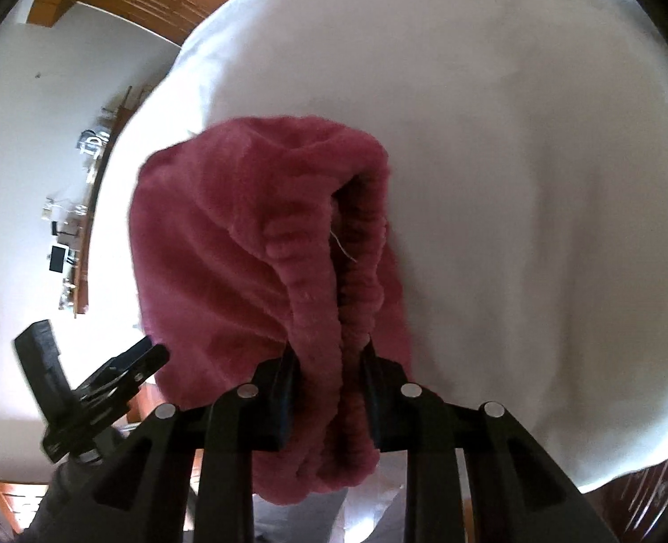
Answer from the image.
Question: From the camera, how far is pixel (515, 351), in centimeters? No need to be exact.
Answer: About 17 centimetres.

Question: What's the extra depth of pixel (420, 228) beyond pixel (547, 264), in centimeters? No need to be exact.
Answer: About 5 centimetres.

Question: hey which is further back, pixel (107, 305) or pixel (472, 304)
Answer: Pixel (107, 305).

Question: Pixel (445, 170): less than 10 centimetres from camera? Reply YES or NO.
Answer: NO.

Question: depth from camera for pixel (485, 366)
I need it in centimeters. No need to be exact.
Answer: About 18 centimetres.

